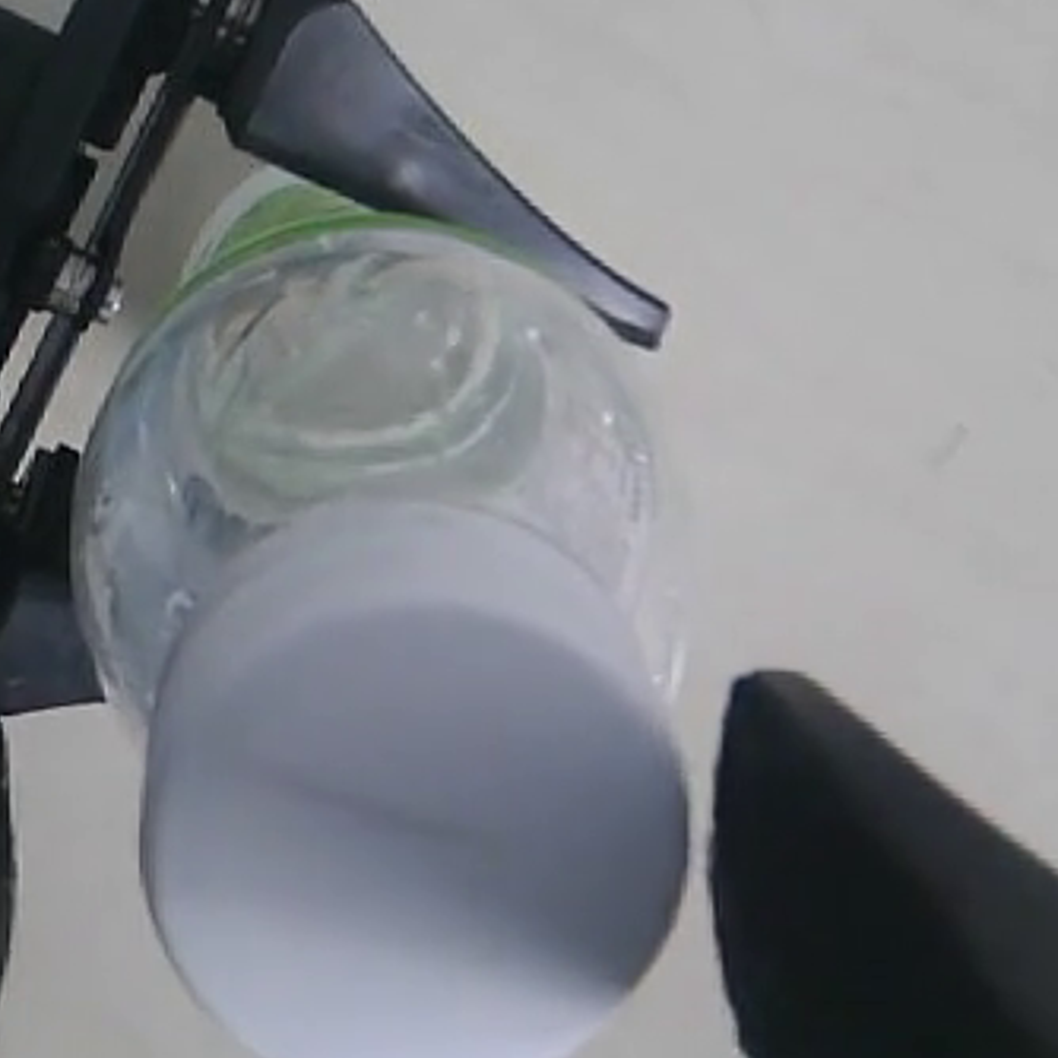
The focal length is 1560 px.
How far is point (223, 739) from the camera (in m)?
0.107
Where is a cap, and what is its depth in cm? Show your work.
Location: (413, 780)
Edges: (147, 788), (685, 814)
Apparent size = √((685 − 147)² + (814 − 788)²) = 539 px
Real size ≈ 3.7 cm
Distance from the camera = focal length × real size ÷ apparent size = 1560 × 3.7 ÷ 539 = 10.7 cm
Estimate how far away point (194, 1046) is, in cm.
34.7
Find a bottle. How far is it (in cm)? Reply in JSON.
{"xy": [378, 562], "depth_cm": 10.8}
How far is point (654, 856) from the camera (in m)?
0.106
